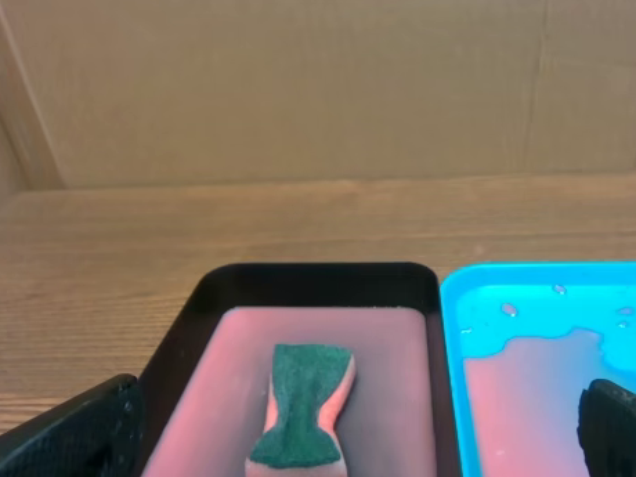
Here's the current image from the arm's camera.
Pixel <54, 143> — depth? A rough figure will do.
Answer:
Around 0.68 meters.
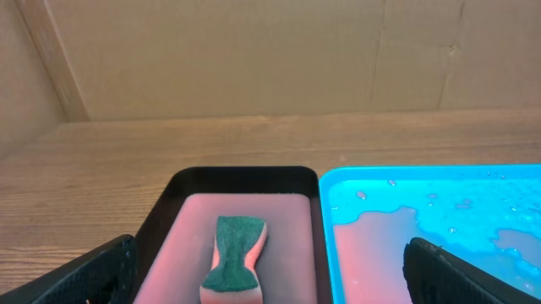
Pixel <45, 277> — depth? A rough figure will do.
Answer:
Around 0.06 meters.
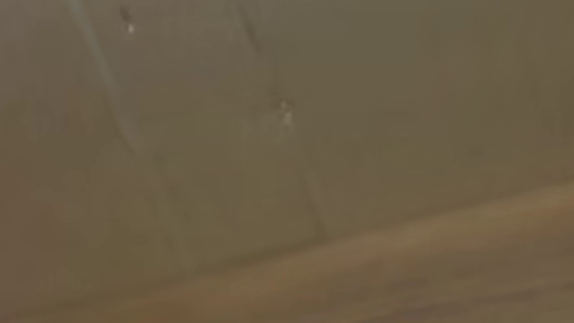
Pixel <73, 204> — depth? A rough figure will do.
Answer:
Around 0.71 meters.
